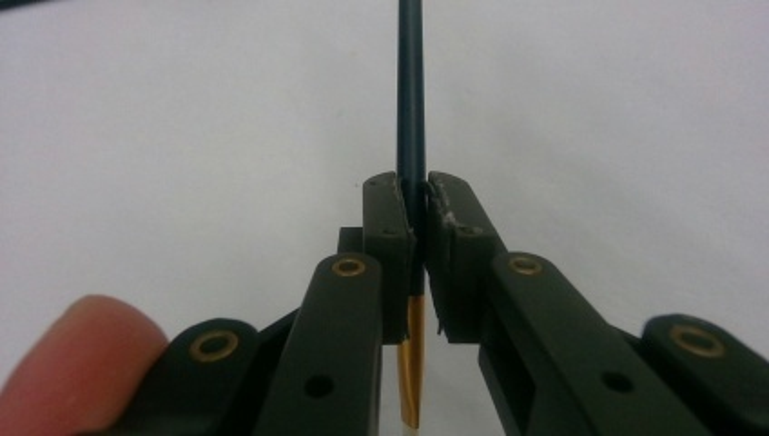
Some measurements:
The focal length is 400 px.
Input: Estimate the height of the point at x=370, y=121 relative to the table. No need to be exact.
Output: About 0 centimetres.
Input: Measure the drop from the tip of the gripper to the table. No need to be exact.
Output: About 4 centimetres.
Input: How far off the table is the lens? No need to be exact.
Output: About 15 centimetres.
